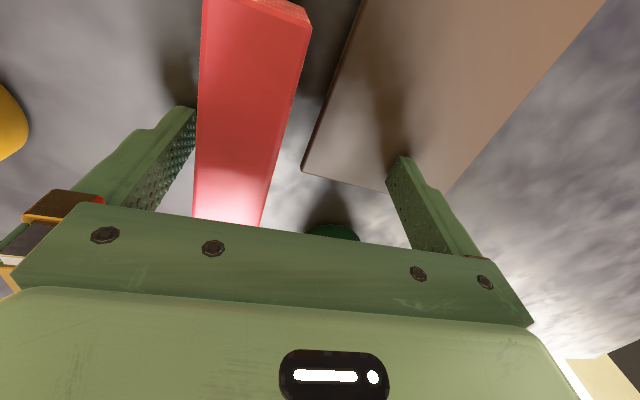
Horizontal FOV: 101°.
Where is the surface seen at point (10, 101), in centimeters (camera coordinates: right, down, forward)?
(-14.2, -4.5, 12.2)

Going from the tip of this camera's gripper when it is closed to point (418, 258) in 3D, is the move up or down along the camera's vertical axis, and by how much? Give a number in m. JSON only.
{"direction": "down", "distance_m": 0.044}

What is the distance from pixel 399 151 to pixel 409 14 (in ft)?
0.216

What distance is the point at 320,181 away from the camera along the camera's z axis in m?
0.173

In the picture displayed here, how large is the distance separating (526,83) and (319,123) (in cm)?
10.6

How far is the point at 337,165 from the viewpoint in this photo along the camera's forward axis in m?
0.156

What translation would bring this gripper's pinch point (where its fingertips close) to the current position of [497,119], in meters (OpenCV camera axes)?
(0.108, -0.016, -0.004)

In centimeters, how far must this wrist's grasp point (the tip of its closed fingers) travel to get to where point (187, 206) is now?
8.9

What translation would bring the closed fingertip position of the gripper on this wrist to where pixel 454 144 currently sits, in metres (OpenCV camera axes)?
(0.088, -0.004, 0.004)

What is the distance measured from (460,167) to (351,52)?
0.098 m

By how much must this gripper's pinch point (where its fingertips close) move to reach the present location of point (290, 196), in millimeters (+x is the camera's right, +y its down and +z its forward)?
(-9, 26, 29)

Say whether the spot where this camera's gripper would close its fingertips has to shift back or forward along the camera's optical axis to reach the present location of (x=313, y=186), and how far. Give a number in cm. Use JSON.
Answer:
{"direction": "forward", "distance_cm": 2.5}

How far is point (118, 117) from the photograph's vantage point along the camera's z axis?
13.6 centimetres

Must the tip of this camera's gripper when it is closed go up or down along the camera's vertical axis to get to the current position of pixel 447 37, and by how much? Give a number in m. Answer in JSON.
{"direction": "up", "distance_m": 0.044}

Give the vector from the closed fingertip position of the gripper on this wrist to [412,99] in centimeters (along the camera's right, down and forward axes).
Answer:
(5.7, -2.3, -1.5)

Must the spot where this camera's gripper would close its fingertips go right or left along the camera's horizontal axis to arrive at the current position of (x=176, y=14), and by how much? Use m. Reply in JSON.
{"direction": "left", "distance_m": 0.049}

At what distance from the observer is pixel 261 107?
0.089 m

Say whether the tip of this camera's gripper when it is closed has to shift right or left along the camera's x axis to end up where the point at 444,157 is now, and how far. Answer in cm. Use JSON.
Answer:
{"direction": "right", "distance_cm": 8.5}

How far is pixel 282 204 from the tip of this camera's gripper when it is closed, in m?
0.048

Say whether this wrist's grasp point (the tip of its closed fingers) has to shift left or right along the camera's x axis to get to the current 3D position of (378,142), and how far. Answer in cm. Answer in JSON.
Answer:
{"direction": "right", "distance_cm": 4.3}
